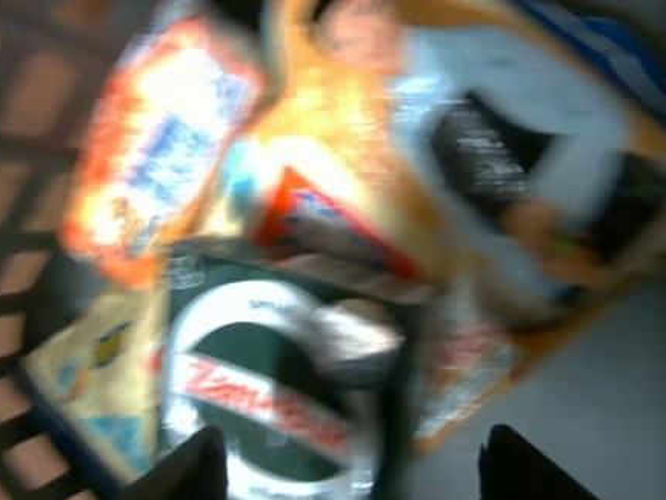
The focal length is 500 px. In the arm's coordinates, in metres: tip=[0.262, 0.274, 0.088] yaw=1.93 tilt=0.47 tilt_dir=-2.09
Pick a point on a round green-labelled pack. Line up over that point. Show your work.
Round green-labelled pack: at (277, 406)
Spot straight below the gripper: (361, 432)
Error right in the picture ≈ -0.019 m
Error up in the picture ≈ 0.003 m
Picture right, in the arm's axes = (cos(yaw), sin(yaw)) = (cos(1.93), sin(1.93)) = (-0.352, 0.936)
Picture up, in the arm's axes = (-sin(yaw), cos(yaw)) = (-0.936, -0.352)
Move = error right × picture right + error up × picture up = -0.019 × (-0.352, 0.936) + 0.003 × (-0.936, -0.352) = (0.004, -0.019) m
New position = tip + move = (0.262, 0.274) + (0.004, -0.019) = (0.266, 0.255) m
Distance to move = √(0.004² + (-0.019)²) = 0.019 m
Lined up to begin with (within 0.02 m)? 0.019 < 0.02, so yes
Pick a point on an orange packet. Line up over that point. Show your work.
Orange packet: at (163, 140)
Spot straight below the gripper: (361, 432)
Error right in the picture ≈ -0.061 m
Error up in the picture ≈ 0.066 m
Picture right, in the arm's axes = (cos(yaw), sin(yaw)) = (cos(1.93), sin(1.93)) = (-0.352, 0.936)
Picture up, in the arm's axes = (-sin(yaw), cos(yaw)) = (-0.936, -0.352)
Move = error right × picture right + error up × picture up = -0.061 × (-0.352, 0.936) + 0.066 × (-0.936, -0.352) = (-0.040, -0.080) m
New position = tip + move = (0.262, 0.274) + (-0.040, -0.080) = (0.222, 0.194) m
Distance to move = √((-0.040)² + (-0.080)²) = 0.089 m
Lined up to begin with (within 0.02 m)? 0.089 ≥ 0.02, so no
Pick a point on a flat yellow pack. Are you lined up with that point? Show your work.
Flat yellow pack: at (577, 171)
Spot straight below the gripper: (361, 432)
Error right in the picture ≈ 0.040 m
Error up in the picture ≈ 0.053 m
Picture right, in the arm's axes = (cos(yaw), sin(yaw)) = (cos(1.93), sin(1.93)) = (-0.352, 0.936)
Picture up, in the arm's axes = (-sin(yaw), cos(yaw)) = (-0.936, -0.352)
Move = error right × picture right + error up × picture up = 0.040 × (-0.352, 0.936) + 0.053 × (-0.936, -0.352) = (-0.064, 0.019) m
New position = tip + move = (0.262, 0.274) + (-0.064, 0.019) = (0.198, 0.293) m
Distance to move = √((-0.064)² + 0.019²) = 0.067 m
Lined up (within 0.02 m)? 0.067 ≥ 0.02, so no
